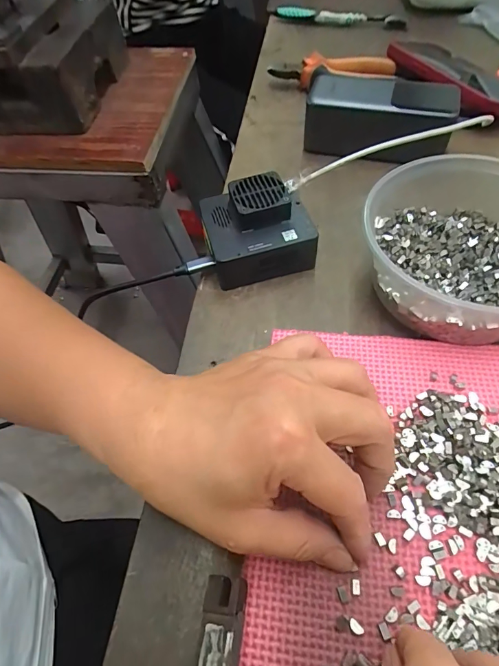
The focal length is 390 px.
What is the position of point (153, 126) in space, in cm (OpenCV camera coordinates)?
(-12.4, -26.7, 51.0)

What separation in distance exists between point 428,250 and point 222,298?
0.157 meters

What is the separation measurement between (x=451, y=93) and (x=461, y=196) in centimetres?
12.8

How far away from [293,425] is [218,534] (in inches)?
2.22

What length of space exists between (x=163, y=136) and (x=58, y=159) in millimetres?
136

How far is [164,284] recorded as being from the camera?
0.639 m

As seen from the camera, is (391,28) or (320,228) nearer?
(320,228)

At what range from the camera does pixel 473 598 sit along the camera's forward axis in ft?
0.577

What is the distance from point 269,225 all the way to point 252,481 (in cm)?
19.7

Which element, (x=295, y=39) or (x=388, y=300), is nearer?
(x=388, y=300)

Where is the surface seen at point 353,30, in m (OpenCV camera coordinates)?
(0.149, -0.433, 0.566)

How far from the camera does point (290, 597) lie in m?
0.183

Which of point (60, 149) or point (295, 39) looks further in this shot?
point (295, 39)

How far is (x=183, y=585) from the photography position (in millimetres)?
201

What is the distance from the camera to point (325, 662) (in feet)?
0.555

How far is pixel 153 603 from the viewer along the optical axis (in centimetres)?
19.7

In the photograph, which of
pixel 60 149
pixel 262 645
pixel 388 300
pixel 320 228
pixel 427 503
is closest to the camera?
pixel 262 645

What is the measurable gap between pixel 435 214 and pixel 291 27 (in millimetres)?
444

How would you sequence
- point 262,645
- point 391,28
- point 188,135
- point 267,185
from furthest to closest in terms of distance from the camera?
point 188,135 → point 391,28 → point 267,185 → point 262,645

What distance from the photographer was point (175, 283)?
64.8 cm

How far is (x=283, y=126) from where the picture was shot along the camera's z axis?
16.87 inches

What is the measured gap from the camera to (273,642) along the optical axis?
6.86 inches

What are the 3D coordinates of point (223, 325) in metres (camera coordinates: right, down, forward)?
(-0.019, -0.005, 0.280)
